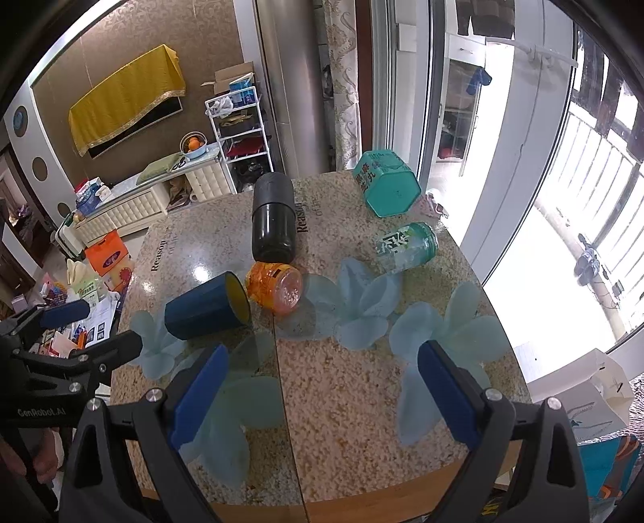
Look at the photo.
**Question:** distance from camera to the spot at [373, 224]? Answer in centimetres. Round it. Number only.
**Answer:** 44

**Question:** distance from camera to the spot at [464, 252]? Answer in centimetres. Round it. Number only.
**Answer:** 82

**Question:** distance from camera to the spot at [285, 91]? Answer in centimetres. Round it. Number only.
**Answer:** 118

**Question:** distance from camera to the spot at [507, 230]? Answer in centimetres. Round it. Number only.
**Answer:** 57

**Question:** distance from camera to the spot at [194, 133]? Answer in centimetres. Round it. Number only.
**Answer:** 140

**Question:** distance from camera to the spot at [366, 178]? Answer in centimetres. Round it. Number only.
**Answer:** 41

